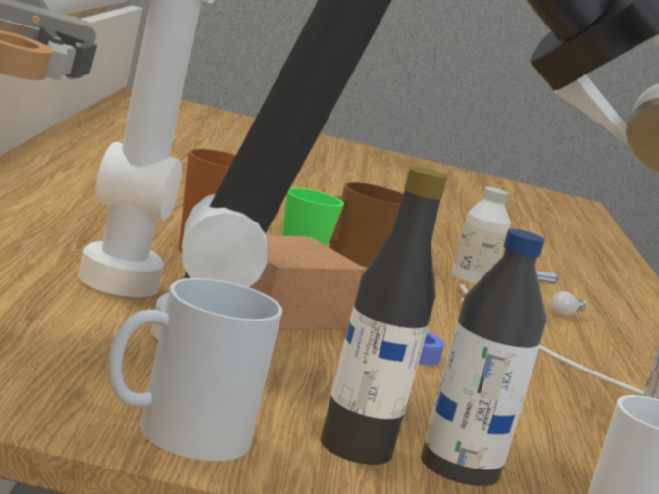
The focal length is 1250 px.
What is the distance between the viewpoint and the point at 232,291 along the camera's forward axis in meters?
0.96

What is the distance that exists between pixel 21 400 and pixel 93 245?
12.73 inches

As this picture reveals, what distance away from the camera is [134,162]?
3.918 ft

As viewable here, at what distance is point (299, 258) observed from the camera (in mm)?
1254

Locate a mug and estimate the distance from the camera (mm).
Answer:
(364, 221), 1533 mm

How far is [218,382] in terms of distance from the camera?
0.90 metres

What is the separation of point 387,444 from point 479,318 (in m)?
0.12

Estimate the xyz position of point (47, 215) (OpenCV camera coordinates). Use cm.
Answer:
(-32.2, -3.6, 143.3)

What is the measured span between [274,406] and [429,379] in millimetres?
210

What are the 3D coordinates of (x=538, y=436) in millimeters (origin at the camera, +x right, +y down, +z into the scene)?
(188, 171, 1121)

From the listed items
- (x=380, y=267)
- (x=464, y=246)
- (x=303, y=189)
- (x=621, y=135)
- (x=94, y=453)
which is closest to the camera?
(x=94, y=453)

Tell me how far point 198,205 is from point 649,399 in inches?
17.45

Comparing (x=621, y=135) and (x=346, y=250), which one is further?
(x=346, y=250)

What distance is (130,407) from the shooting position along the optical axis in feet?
3.19

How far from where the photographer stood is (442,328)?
4.495 ft

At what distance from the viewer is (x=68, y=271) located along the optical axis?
49.48 inches

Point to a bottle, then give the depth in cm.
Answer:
(482,236), 157.9 cm

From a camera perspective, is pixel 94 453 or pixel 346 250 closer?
pixel 94 453

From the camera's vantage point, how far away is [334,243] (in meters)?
1.56
